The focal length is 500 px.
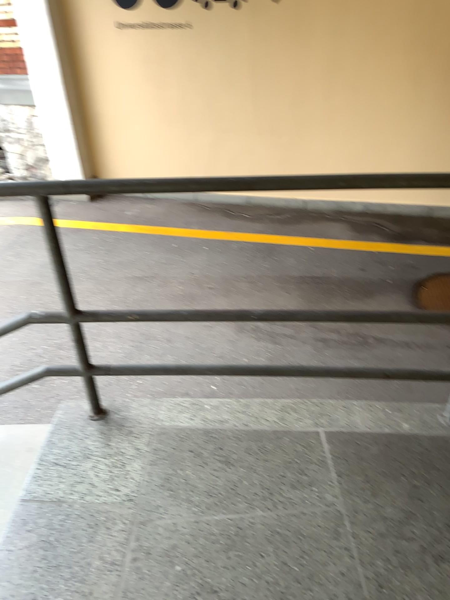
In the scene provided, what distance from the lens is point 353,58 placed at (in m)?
4.46

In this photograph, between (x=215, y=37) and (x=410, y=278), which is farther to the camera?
(x=215, y=37)

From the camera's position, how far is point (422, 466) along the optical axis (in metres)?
1.67

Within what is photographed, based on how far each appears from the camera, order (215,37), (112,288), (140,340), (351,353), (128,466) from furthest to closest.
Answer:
(215,37) → (112,288) → (140,340) → (351,353) → (128,466)

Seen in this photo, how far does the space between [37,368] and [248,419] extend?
202 cm

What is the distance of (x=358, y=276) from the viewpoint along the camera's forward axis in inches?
172

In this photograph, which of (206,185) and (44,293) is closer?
(206,185)

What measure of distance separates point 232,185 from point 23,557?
126 cm

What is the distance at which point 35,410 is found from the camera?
2938mm

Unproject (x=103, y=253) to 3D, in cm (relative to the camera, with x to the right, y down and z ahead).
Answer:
(-121, -40, 496)

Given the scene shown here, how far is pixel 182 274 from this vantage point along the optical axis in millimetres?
4457

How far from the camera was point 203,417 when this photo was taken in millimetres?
1897

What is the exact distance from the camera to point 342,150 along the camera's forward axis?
498cm

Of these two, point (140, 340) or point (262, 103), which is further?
point (262, 103)

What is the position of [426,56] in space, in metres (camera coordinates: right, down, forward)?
(1.75, -2.05, 4.29)

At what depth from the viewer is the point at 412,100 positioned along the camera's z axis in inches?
179

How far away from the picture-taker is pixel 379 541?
4.80ft

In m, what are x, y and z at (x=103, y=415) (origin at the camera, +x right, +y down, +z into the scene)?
(-0.47, 0.47, 1.92)

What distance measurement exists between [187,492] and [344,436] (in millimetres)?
594

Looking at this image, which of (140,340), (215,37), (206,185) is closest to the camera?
(206,185)

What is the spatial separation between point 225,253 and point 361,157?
1681mm

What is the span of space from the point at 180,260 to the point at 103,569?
3.48 meters

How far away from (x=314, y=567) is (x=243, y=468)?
15.1 inches
